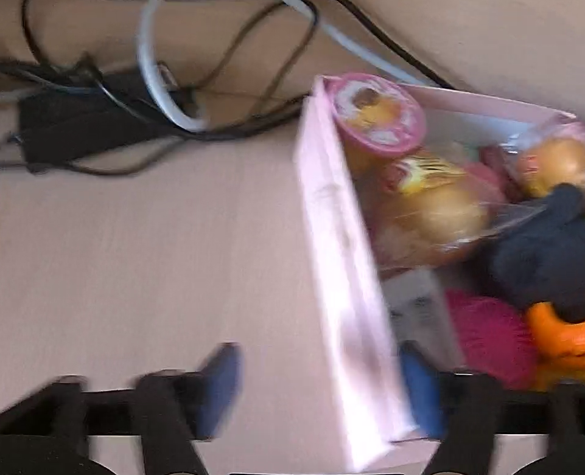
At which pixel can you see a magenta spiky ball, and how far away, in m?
[490,334], 0.191 m

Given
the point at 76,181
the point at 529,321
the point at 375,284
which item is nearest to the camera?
the point at 375,284

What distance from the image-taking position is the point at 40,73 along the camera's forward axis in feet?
0.923

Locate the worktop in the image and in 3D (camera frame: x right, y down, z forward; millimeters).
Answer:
(70, 267), at (-120, 16, 226)

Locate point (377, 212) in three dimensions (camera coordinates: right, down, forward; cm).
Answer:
(4.1, -1.2, 21.6)

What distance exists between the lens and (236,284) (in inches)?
9.25

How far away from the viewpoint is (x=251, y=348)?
0.699ft

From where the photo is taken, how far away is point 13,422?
0.233ft

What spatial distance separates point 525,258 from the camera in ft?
0.641

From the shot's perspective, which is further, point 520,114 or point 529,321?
point 520,114

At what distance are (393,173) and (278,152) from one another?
0.106 meters

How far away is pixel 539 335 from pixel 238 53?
0.852ft

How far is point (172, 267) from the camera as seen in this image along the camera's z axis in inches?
9.30

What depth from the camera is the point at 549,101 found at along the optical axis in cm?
31.8

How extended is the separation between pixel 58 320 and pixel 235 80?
8.07 inches

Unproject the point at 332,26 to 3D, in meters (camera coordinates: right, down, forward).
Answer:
(0.025, -0.139, 0.279)

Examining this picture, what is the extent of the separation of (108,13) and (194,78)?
8.3 cm

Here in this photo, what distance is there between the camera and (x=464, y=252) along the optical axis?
0.674ft

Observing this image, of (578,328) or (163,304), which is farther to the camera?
(163,304)
